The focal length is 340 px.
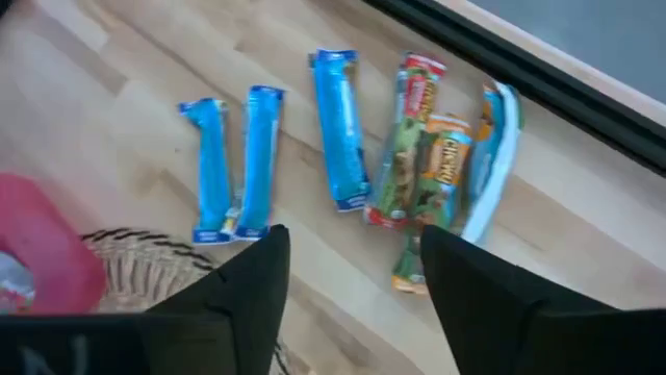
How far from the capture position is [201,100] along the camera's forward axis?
0.299 m

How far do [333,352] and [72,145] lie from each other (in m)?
0.338

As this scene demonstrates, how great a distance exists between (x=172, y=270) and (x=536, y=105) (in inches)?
13.07

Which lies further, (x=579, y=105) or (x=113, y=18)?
(x=113, y=18)

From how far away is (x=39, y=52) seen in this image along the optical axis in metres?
0.380

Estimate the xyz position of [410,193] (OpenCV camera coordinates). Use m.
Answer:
(0.058, 0.006, 0.248)

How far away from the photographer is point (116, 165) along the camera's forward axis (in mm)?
339

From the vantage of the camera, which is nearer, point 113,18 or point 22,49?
point 113,18

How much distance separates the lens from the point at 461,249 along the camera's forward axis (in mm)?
87

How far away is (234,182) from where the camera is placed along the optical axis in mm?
302

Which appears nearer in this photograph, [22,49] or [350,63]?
[350,63]

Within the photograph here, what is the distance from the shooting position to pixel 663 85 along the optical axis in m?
0.233

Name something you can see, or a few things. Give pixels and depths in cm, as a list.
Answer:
- loose Granola Bars [421,167]: 24.6 cm

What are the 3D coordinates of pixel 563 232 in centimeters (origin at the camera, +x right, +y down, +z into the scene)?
(16.5, 3.4, 23.8)

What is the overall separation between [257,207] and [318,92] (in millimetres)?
105

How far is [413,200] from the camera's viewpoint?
247 mm

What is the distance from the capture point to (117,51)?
353 mm

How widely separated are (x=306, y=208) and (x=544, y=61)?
0.209 meters
